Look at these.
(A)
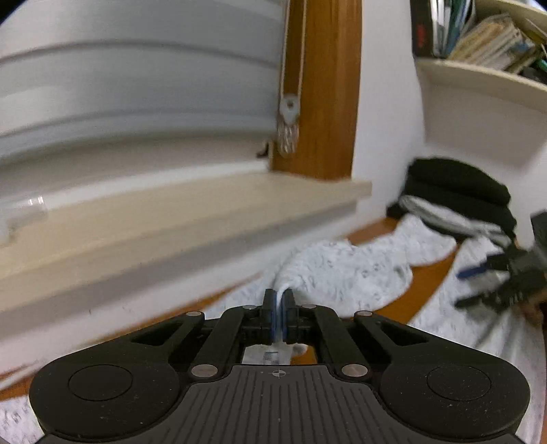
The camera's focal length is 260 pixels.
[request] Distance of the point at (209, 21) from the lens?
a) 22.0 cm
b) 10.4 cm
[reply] a)
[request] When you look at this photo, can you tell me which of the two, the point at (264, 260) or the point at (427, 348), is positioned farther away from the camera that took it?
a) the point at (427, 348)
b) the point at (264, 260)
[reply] b)
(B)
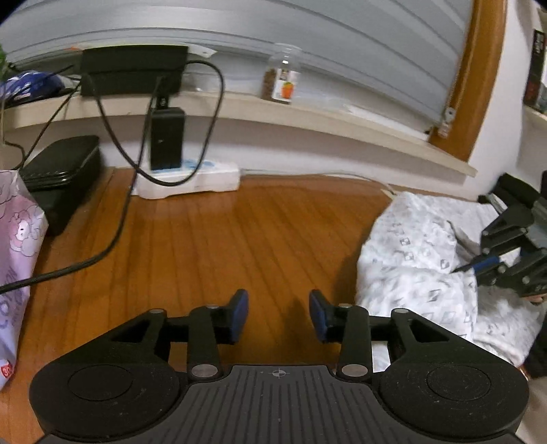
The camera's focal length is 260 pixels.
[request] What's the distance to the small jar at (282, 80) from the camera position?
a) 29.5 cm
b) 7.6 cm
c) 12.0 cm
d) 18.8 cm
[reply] a)
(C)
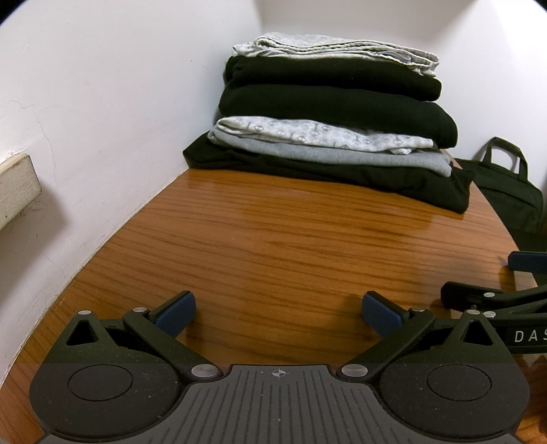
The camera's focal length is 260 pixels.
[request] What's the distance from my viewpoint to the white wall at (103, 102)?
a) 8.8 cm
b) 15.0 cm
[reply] b)
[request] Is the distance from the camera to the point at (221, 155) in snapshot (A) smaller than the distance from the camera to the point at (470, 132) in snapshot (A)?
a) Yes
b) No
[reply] a)
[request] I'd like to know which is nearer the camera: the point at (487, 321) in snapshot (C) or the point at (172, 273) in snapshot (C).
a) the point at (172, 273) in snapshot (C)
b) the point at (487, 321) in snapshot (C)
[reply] b)
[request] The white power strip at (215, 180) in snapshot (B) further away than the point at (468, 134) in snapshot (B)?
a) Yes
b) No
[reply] b)
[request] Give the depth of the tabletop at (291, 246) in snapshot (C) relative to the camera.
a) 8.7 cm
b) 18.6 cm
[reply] b)
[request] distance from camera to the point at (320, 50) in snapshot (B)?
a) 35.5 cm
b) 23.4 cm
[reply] a)
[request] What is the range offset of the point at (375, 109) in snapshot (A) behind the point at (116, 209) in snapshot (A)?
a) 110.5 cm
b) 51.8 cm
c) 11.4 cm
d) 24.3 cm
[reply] d)
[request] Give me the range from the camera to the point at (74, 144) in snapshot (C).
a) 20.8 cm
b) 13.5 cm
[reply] b)
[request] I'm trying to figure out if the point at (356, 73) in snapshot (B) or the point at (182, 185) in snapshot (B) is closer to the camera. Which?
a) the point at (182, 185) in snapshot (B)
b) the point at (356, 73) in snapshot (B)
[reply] a)
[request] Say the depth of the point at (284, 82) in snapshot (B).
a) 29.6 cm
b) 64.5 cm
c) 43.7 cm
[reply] a)
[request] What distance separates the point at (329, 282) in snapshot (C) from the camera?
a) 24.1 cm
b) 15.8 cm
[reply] b)
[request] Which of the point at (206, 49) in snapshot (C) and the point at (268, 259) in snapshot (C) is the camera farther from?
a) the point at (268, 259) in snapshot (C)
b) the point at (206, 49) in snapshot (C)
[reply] b)
